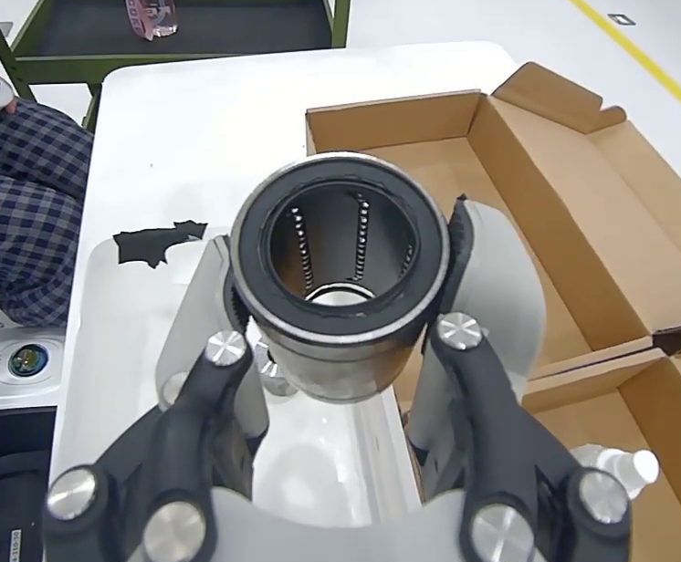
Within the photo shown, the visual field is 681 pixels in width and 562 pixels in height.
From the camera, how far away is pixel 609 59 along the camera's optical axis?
173.2 centimetres

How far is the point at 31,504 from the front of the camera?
2.017 feet

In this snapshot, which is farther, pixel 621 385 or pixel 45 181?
pixel 45 181

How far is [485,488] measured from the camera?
66 mm

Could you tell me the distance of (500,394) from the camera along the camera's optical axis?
80 millimetres

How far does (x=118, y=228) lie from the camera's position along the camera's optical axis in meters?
0.446

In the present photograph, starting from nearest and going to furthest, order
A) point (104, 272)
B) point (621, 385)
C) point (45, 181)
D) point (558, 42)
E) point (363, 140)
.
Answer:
point (104, 272) < point (621, 385) < point (363, 140) < point (45, 181) < point (558, 42)

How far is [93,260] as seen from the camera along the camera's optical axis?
316 millimetres

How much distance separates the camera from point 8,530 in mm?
595

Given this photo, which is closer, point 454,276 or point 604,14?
point 454,276

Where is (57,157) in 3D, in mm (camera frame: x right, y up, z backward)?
(-408, 176, -612)

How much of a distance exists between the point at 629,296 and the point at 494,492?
34.9 centimetres

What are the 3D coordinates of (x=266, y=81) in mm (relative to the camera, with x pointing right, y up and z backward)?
(-107, 272, -575)

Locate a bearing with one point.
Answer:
(326,353)

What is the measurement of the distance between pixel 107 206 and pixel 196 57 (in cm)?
57.3

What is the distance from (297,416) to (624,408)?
0.898ft

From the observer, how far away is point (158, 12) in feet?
2.954

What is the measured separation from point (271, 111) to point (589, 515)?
21.82 inches
